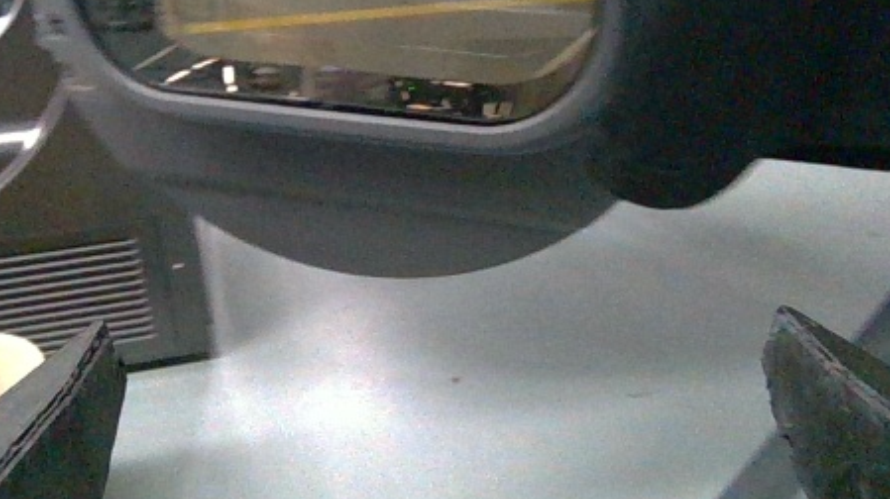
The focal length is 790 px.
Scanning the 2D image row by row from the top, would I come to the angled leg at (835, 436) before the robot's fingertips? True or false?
false

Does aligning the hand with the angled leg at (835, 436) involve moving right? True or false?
true

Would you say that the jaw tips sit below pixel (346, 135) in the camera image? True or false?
true

